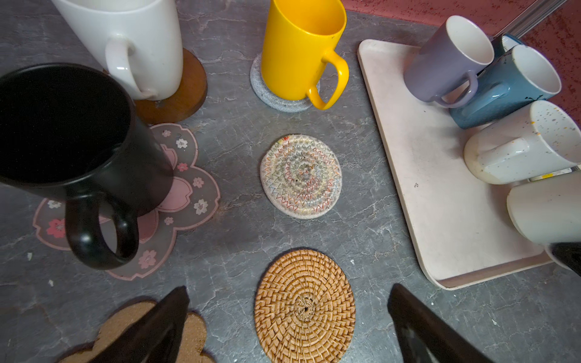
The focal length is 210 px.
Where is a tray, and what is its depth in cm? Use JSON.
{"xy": [471, 247], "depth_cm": 28.8}
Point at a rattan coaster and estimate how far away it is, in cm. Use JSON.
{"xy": [305, 303], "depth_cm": 21.0}
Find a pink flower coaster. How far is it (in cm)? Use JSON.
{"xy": [188, 206], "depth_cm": 21.5}
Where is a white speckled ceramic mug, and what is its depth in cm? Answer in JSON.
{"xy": [529, 145], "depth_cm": 25.8}
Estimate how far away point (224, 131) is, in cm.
25.6
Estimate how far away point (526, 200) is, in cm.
28.1
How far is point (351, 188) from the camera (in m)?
0.27
